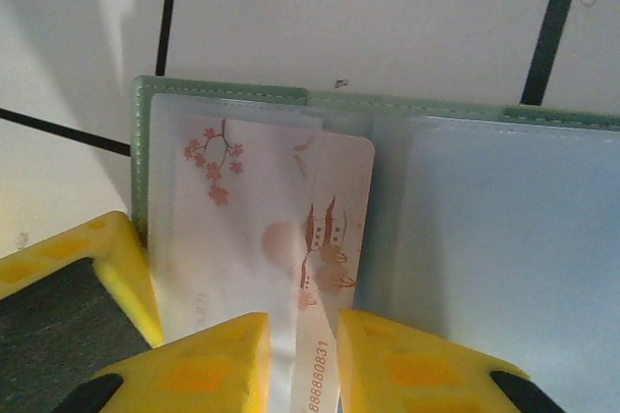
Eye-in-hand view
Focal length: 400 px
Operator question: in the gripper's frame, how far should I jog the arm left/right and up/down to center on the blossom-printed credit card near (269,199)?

0.008 m to the left, 0.024 m up.

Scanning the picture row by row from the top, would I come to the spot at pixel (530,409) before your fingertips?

No.

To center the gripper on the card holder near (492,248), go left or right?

Right.

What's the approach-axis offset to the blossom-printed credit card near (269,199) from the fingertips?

0.021 m.

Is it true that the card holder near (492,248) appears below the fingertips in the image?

No.

